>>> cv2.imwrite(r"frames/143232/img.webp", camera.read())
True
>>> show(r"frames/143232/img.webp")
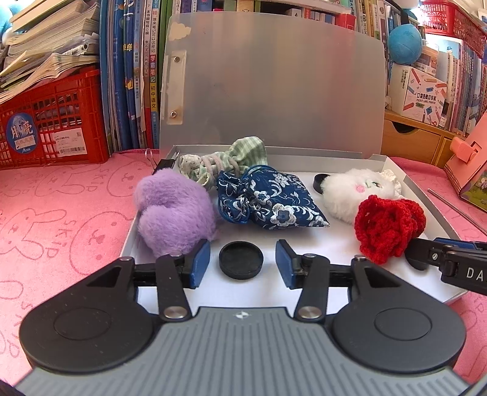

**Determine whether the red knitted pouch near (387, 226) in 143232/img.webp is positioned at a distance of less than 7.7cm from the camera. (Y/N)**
N.

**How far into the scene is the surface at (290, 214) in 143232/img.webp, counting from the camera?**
18.1cm.

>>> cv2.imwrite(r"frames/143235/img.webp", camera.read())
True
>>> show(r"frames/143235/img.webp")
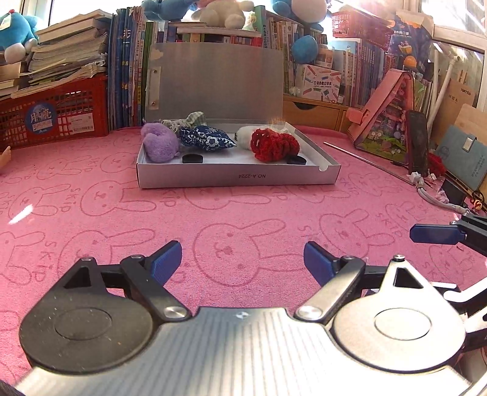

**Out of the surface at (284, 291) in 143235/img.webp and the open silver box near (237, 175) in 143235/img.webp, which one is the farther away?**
The open silver box near (237, 175) in 143235/img.webp.

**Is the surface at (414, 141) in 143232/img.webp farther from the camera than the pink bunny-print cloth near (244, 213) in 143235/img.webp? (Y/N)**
Y.

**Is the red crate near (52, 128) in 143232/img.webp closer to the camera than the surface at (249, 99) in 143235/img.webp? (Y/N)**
Y.

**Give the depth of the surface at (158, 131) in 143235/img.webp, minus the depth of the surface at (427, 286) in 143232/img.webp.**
19.6cm.

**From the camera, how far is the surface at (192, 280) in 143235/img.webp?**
17.6cm.

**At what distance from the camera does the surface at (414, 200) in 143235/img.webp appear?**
34.8cm.

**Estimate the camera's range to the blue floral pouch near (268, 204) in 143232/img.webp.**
18.6cm.

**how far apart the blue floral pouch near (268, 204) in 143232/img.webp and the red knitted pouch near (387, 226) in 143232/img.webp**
10.2cm.

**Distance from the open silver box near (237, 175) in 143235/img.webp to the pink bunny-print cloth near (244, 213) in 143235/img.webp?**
5.9cm.

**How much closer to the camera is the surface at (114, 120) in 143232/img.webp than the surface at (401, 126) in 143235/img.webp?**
20.0cm.

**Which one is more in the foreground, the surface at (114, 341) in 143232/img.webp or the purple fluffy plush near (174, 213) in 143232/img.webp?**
The surface at (114, 341) in 143232/img.webp.

